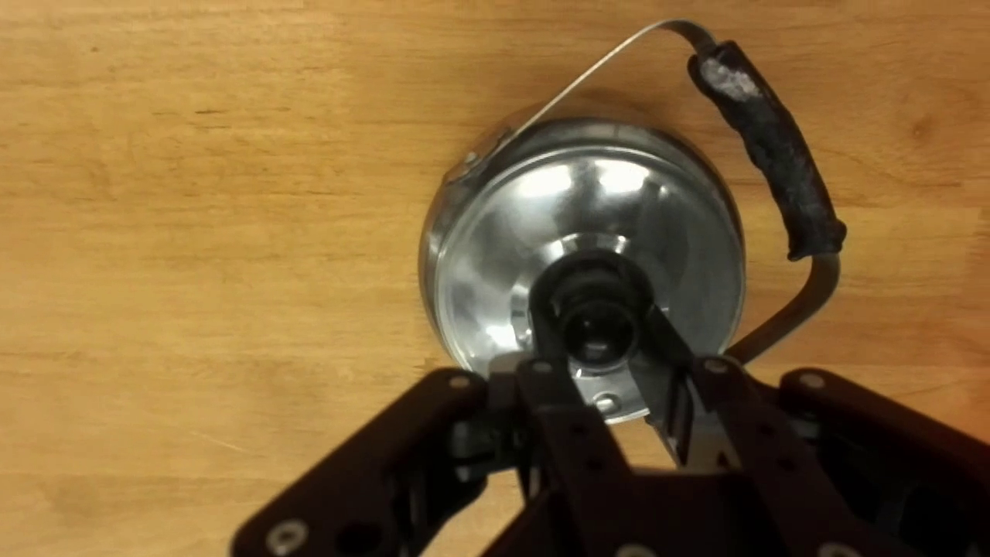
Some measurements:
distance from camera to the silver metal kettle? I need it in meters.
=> 0.171 m, roughly.
